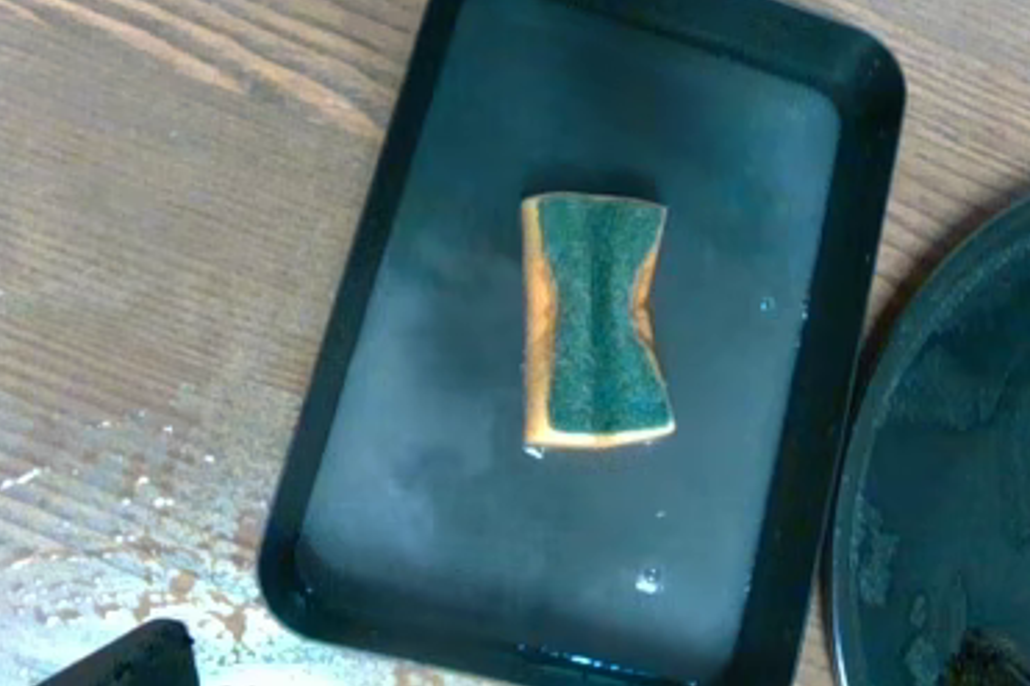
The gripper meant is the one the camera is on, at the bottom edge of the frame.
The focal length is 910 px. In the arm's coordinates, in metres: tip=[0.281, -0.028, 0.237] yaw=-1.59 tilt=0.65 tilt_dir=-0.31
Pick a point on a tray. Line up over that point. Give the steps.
Tray: pixel (595, 576)
Going straight down, the gripper lands at: (427, 551)
Gap right in the picture ~ 0.063 m
Gap up in the picture ~ -0.010 m
Picture right, in the arm's axes = (cos(yaw), sin(yaw)) = (cos(-1.59), sin(-1.59)) = (-0.019, -1.000)
Picture up, in the arm's axes = (-sin(yaw), cos(yaw)) = (1.000, -0.019)
Move = gap right * picture right + gap up * picture up = 0.063 * (-0.019, -1.000) + (-0.010) * (1.000, -0.019) = (-0.011, -0.063) m
New position = tip + move = (0.281, -0.028) + (-0.011, -0.063) = (0.270, -0.091) m
Distance to move = sqrt((-0.011)**2 + (-0.063)**2) = 0.064 m
Lined up before moving (within 0.02 m)? 0.064 >= 0.02, so no
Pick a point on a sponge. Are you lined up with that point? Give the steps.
Sponge: pixel (595, 381)
Going straight down, the gripper lands at: (427, 551)
Gap right in the picture ~ 0.055 m
Gap up in the picture ~ 0.060 m
Picture right, in the arm's axes = (cos(yaw), sin(yaw)) = (cos(-1.59), sin(-1.59)) = (-0.019, -1.000)
Picture up, in the arm's axes = (-sin(yaw), cos(yaw)) = (1.000, -0.019)
Move = gap right * picture right + gap up * picture up = 0.055 * (-0.019, -1.000) + 0.060 * (1.000, -0.019) = (0.059, -0.056) m
New position = tip + move = (0.281, -0.028) + (0.059, -0.056) = (0.340, -0.084) m
Distance to move = sqrt(0.059**2 + (-0.056)**2) = 0.081 m
Lined up (within 0.02 m)? 0.081 >= 0.02, so no
